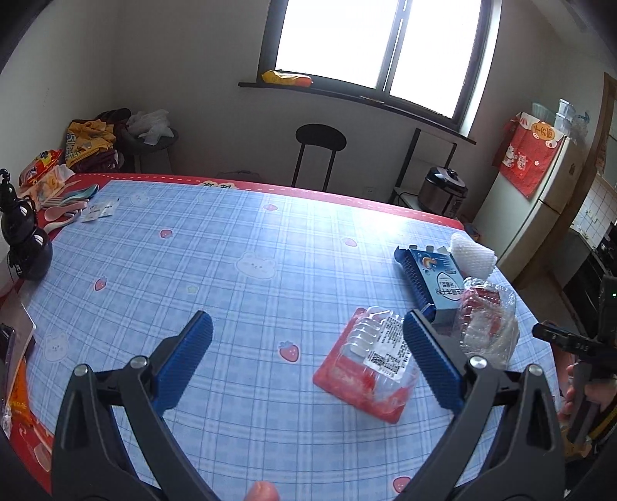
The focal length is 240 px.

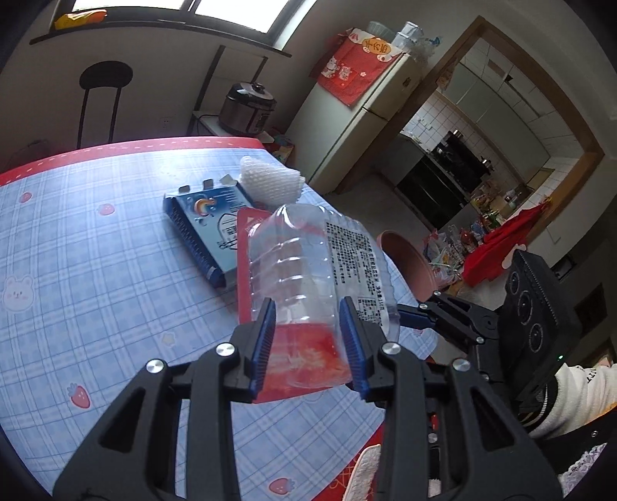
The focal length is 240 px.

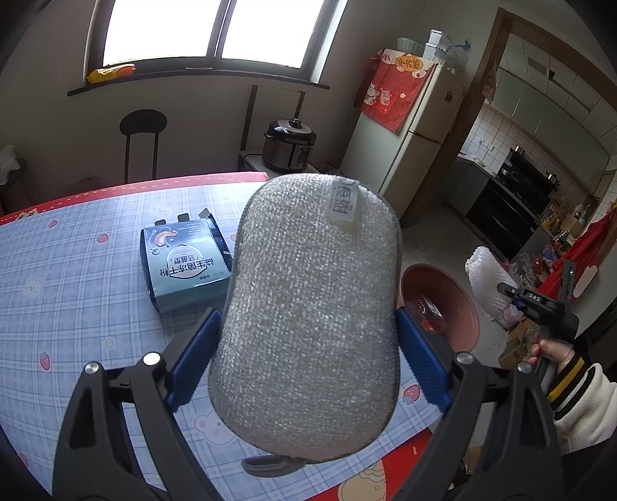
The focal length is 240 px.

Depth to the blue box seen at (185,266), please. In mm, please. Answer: 296 millimeters, roughly.
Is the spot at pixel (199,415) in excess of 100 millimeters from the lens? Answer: yes
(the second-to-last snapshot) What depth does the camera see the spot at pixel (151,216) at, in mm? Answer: Its depth is about 288 millimeters.
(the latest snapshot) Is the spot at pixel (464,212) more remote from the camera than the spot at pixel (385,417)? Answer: yes
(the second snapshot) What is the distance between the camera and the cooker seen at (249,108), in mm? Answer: It's roughly 1012 millimeters from the lens.
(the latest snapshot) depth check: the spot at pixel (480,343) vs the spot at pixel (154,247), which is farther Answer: Probably the spot at pixel (480,343).
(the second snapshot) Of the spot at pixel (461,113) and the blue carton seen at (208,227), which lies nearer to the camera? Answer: Closer: the blue carton seen at (208,227)
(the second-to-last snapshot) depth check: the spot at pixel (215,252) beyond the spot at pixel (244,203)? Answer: no
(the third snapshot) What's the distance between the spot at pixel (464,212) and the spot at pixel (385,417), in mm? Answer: My estimate is 3443 millimeters.
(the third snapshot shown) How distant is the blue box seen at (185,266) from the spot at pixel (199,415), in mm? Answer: The distance is about 197 millimeters.
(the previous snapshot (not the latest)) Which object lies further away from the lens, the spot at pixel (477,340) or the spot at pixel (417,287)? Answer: Looks like the spot at pixel (417,287).
